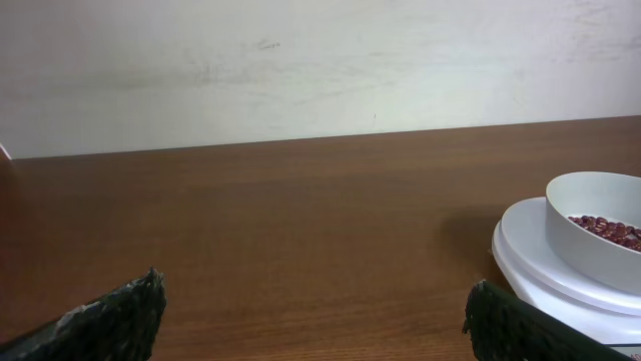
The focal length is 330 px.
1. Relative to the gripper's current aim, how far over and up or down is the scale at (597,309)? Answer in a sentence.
Slide 212 mm to the right and 124 mm down.
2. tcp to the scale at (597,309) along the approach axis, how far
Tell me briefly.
Around 108 mm to go.
